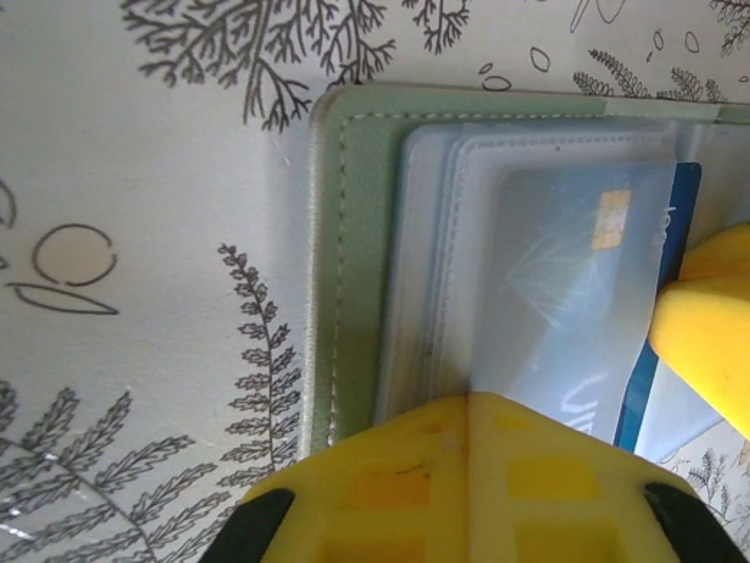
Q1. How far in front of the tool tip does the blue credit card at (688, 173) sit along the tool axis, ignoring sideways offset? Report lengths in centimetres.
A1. 4 centimetres.

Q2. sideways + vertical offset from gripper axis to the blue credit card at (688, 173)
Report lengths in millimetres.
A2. Right 48 millimetres / up 27 millimetres.

